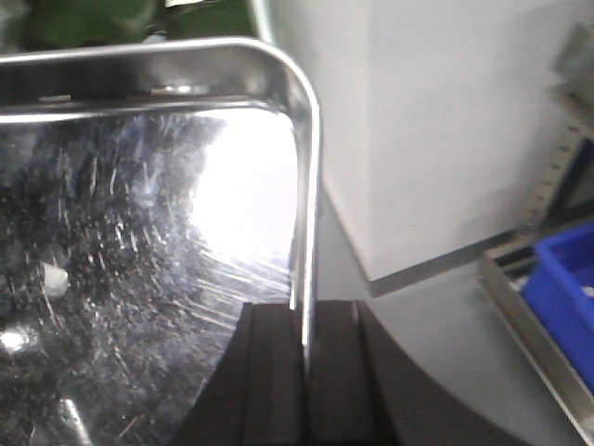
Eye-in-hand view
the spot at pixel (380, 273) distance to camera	121.0 centimeters
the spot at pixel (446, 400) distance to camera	7.0 centimeters
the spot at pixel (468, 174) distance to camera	96.2 centimeters
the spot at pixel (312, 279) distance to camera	11.4 centimeters
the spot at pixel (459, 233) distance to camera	113.6 centimeters
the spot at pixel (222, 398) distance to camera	7.6 centimeters
